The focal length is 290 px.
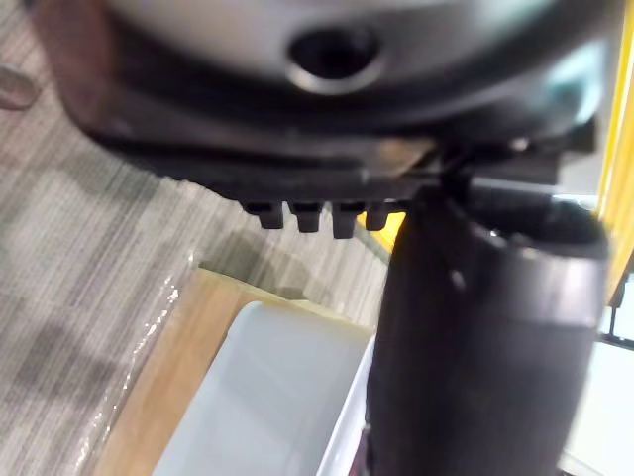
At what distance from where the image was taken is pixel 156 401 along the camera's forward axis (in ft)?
2.02

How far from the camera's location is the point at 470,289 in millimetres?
43

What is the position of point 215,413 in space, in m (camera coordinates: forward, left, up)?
(0.475, 0.185, -0.256)

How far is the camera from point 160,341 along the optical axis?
68.1cm

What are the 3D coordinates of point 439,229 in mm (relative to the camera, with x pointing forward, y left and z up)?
(47, -18, 4)

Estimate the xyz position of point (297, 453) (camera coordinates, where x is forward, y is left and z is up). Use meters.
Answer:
(0.349, 0.038, -0.235)

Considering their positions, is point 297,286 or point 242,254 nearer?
point 242,254

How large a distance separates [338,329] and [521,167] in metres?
0.36

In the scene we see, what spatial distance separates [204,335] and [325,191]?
0.62 meters

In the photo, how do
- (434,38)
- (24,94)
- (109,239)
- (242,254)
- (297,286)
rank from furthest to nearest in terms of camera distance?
(297,286) → (242,254) → (109,239) → (24,94) → (434,38)

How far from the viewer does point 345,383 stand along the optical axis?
0.35m

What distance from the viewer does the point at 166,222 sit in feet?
2.16

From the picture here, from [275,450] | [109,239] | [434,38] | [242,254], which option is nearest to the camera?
[434,38]

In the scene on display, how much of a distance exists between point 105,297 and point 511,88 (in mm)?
744

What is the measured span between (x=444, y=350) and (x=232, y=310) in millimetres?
571

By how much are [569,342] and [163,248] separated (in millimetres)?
744

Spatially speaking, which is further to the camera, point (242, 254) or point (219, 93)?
point (242, 254)

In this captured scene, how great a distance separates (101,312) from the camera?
1.959ft

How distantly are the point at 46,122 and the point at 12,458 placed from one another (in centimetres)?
61.5

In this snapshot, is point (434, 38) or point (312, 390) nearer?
point (434, 38)

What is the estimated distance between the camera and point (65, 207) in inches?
20.63

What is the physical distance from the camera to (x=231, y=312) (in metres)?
0.57

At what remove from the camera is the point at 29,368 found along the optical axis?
52.5 centimetres
